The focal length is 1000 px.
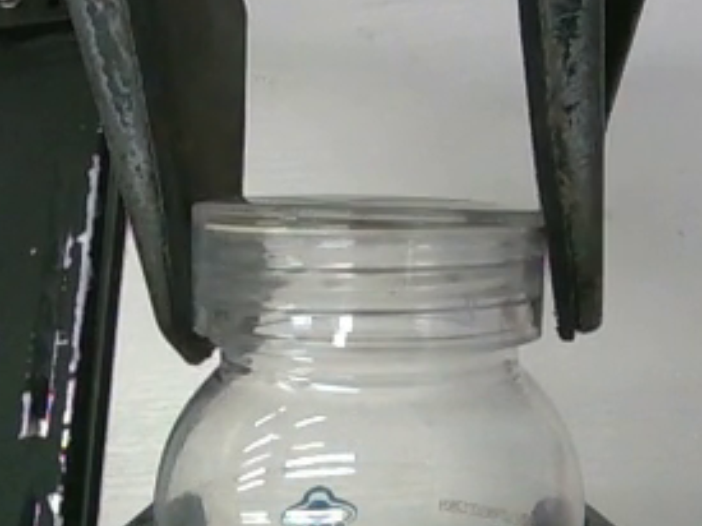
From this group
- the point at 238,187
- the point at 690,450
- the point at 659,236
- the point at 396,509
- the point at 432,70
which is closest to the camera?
the point at 396,509

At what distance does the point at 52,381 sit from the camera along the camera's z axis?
0.39 m

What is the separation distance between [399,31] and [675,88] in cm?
11.4

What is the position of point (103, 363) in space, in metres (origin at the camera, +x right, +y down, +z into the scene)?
(-0.096, 0.039, 0.387)

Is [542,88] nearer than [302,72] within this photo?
Yes

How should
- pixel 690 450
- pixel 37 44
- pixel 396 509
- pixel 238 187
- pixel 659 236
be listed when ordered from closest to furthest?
pixel 396 509 → pixel 238 187 → pixel 690 450 → pixel 659 236 → pixel 37 44

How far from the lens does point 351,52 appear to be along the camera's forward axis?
1.405 ft

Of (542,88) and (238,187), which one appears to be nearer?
(542,88)

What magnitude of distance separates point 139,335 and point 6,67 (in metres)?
0.15

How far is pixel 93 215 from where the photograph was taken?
41.6cm

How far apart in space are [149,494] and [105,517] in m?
0.02

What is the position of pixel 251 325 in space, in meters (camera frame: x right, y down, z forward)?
(-0.010, 0.007, 0.103)

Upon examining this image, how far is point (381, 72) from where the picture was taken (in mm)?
421

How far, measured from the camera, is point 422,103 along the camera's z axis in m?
0.41

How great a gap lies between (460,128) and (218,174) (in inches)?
11.05

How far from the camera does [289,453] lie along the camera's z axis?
100 millimetres

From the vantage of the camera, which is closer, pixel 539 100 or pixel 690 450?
pixel 539 100

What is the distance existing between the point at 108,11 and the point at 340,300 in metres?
0.04

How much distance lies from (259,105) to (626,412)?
196 mm

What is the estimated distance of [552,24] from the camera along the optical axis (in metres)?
0.10

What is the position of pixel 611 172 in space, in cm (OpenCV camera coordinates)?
(9.8, -3.3, 37.9)

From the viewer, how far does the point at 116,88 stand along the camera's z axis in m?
0.11

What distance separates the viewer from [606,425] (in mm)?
338
